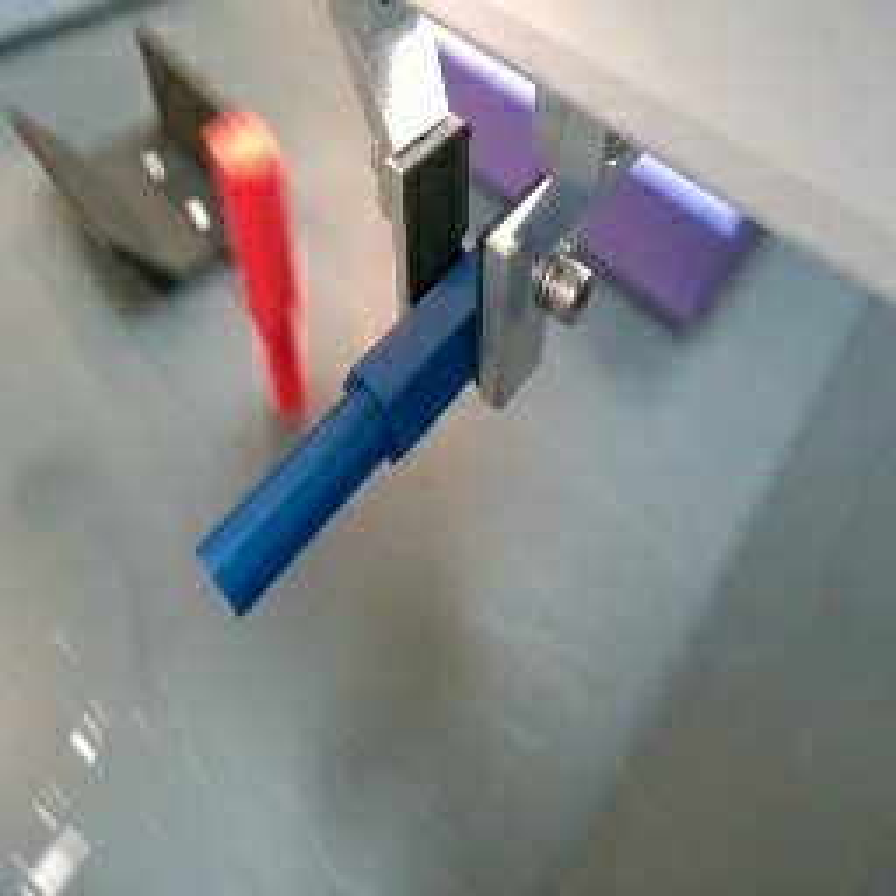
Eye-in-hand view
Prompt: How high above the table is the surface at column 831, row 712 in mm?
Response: 34mm

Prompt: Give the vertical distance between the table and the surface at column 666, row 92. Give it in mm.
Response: 172mm

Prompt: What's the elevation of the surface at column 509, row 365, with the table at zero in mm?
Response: 103mm

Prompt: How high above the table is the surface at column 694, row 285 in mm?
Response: 26mm

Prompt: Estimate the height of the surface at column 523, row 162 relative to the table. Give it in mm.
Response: 26mm

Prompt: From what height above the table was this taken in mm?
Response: 202mm

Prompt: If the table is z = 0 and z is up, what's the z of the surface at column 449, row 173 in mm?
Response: 123mm

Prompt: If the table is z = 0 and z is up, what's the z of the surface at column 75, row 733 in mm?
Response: 0mm

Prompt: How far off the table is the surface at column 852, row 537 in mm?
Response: 35mm

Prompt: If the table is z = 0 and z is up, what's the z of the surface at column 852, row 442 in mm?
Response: 27mm

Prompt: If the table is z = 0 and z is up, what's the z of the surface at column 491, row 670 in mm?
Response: 0mm

